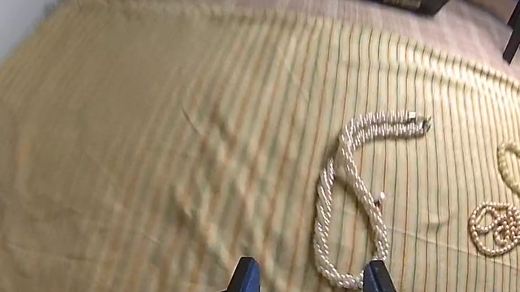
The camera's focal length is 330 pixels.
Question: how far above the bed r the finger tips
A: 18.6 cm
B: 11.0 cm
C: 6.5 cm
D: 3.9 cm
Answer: C

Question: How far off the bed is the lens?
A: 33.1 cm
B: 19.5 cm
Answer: B

